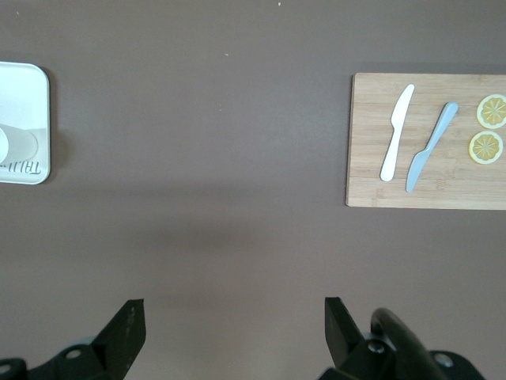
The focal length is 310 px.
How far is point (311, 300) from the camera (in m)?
0.601
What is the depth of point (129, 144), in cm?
57.1
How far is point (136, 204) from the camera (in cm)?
58.5
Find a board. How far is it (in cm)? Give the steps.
Position in the image: (371, 174)
Opposite edges: (425, 208), (427, 73)
Span in the image = sqrt((427 - 425)^2 + (208 - 73)^2) = 135 px
Real span: about 24.0 cm
Depth = focal length * real span / span in the image = 310 * 24.0 / 135 = 55.1 cm
